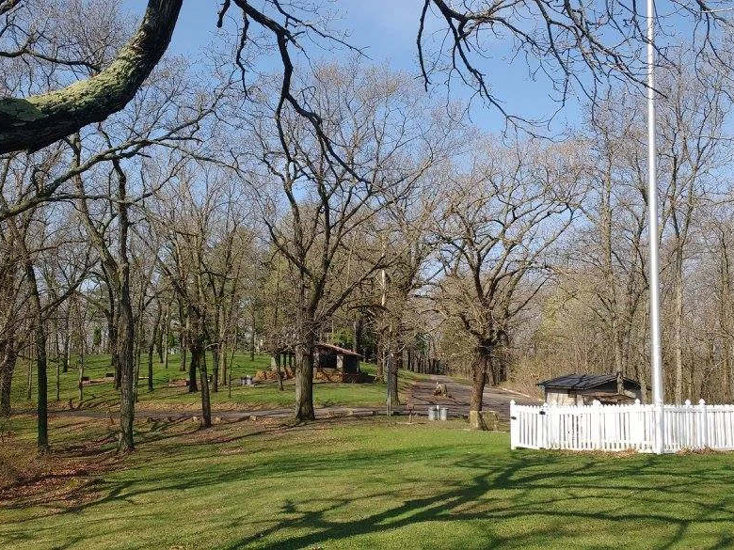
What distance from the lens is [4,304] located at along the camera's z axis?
17557 mm

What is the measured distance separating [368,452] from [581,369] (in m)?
36.8

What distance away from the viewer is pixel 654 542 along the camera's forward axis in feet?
24.2

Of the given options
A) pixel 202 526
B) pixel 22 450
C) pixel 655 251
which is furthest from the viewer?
pixel 22 450

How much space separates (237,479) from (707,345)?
87.8 feet

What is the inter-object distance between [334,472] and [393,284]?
18054 mm

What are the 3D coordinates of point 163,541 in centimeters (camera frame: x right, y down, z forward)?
(-260, 339, 875)

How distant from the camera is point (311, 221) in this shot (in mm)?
27534

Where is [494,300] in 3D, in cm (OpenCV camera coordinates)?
(456, 91, 2521)

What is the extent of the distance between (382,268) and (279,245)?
395 cm

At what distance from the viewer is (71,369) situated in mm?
62559

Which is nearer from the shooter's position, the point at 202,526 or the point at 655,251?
the point at 202,526

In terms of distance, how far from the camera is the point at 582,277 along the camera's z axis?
95.7 feet

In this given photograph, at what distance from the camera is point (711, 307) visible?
39165 millimetres

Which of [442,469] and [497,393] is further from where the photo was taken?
[497,393]

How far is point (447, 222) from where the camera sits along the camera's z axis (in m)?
25.4

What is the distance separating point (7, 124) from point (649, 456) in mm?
14188

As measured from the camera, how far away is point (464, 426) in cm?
2537

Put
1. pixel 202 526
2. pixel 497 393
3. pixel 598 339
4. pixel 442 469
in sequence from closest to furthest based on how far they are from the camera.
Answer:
1. pixel 202 526
2. pixel 442 469
3. pixel 598 339
4. pixel 497 393

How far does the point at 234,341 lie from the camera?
39186mm

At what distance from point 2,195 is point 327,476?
11915 millimetres

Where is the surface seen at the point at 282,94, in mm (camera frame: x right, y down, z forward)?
(-727, -1557, 5968)

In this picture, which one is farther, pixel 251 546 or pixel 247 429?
pixel 247 429
